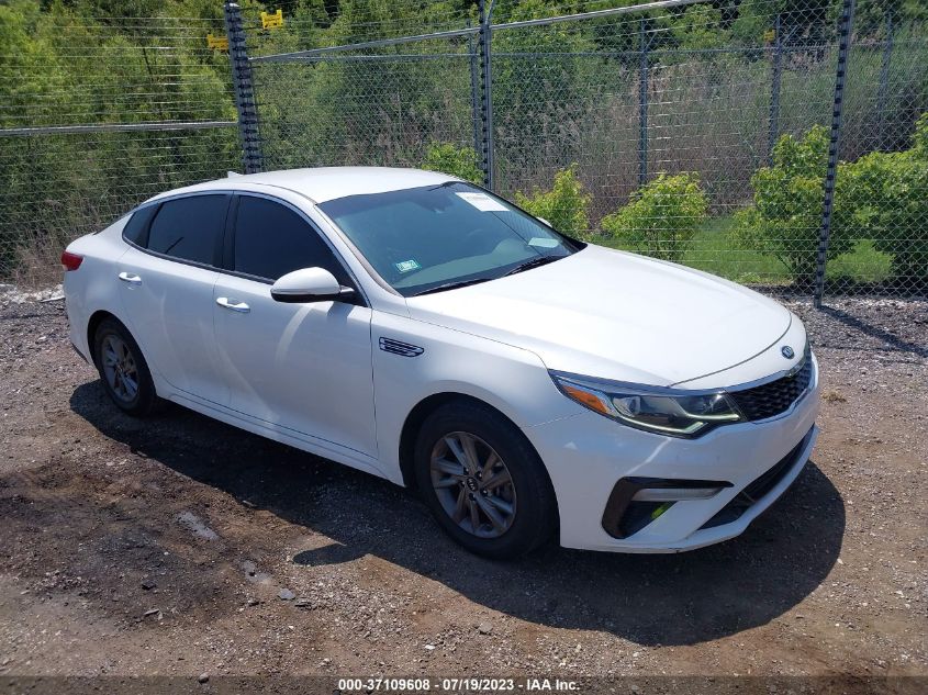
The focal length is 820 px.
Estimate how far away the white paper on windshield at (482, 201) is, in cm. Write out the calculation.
Endpoints: (456, 193), (509, 210)
Physical span: about 32.9 cm
Span in pixels = sqrt((509 - 456)^2 + (210 - 193)^2) = 56 px
Distance from the camera = focal length * physical span / span in pixels = 820 * 32.9 / 56 = 481.8 cm
